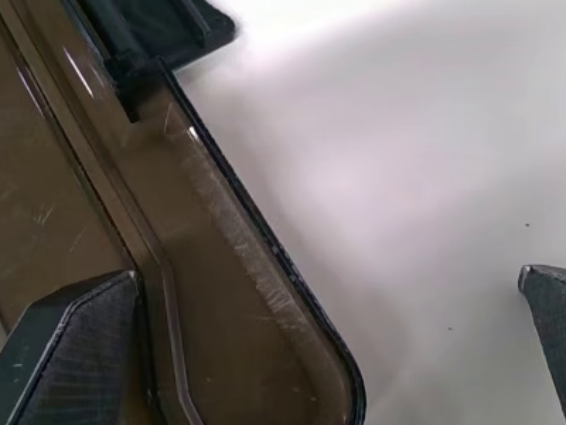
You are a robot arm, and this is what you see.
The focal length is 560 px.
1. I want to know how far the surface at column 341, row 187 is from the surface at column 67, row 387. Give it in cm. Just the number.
6.6
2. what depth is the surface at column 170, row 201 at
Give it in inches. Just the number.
4.1
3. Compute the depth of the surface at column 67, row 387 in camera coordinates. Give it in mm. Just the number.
66
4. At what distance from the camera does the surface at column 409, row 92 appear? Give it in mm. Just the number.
122
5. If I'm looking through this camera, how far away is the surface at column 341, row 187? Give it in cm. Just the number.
11.3
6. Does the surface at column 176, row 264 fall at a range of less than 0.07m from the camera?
Nope.
